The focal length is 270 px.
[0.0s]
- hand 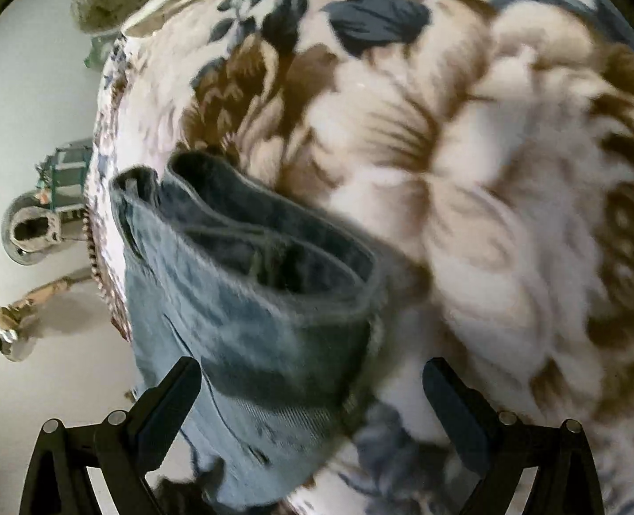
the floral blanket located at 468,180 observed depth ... 7 cm
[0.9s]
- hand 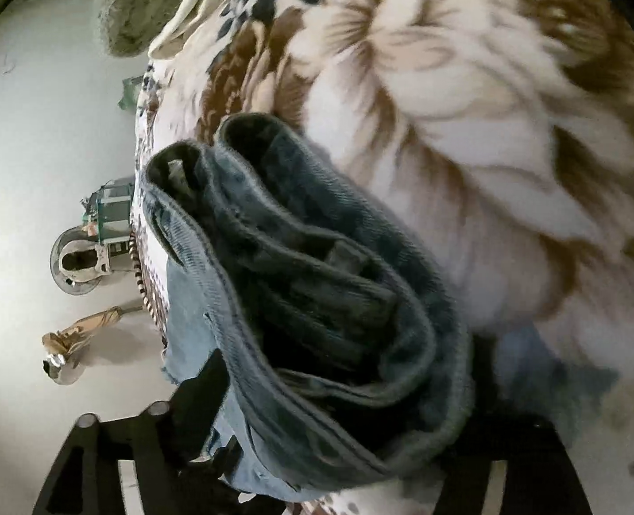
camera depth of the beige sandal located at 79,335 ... 127 cm
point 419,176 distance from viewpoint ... 8 cm
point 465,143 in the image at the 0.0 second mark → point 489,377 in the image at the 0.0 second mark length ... 8 cm
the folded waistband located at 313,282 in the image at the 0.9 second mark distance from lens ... 8 cm
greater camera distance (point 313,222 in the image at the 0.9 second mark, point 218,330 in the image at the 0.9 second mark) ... Point 313,222 in the image at the 0.9 second mark
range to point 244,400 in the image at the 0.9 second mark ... 7 cm
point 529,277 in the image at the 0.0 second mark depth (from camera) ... 7 cm
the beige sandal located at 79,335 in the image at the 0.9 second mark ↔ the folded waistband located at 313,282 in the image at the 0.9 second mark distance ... 206 cm
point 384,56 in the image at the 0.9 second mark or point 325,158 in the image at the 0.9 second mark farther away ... Point 325,158 in the image at the 0.9 second mark
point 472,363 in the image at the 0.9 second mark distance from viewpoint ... 7 cm
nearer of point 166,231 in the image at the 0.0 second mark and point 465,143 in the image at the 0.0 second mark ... Point 465,143 in the image at the 0.0 second mark
